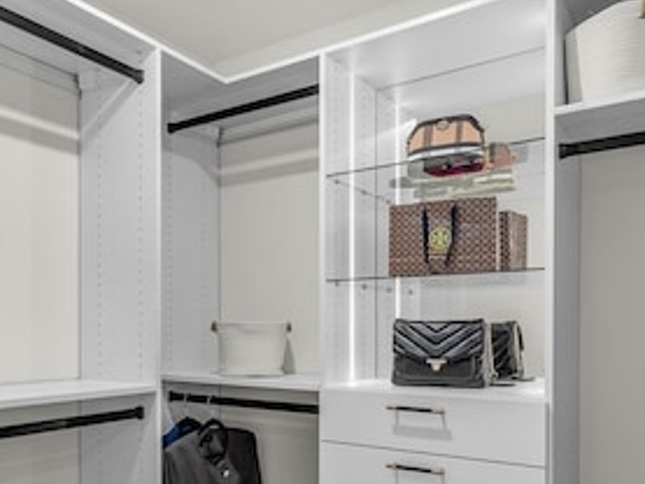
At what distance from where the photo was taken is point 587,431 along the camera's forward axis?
6.56 feet

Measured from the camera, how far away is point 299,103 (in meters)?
2.53

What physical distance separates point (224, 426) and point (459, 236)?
1166mm

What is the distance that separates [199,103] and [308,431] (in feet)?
4.20

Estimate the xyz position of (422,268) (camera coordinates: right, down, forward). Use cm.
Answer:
(27, 9, 196)

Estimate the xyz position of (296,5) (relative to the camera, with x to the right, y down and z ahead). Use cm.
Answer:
(-11, -81, 250)

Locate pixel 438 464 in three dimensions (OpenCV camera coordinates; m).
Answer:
(0.30, 0.59, 1.74)

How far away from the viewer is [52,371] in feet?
6.71

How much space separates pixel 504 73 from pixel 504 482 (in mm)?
1192

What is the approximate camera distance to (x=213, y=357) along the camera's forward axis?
2643 mm

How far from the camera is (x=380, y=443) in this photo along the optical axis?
72.4 inches

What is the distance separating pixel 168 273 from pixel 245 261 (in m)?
0.32

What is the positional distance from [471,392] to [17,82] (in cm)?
160

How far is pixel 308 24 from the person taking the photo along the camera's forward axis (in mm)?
2585

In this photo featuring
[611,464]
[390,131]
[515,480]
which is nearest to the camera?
[515,480]

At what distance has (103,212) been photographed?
2.14m

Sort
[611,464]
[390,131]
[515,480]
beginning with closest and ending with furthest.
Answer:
[515,480] < [611,464] < [390,131]

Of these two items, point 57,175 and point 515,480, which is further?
point 57,175

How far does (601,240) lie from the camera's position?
205 cm

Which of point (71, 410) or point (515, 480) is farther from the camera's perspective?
point (71, 410)

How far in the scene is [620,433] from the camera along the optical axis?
1956 mm

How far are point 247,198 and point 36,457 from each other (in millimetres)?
1253
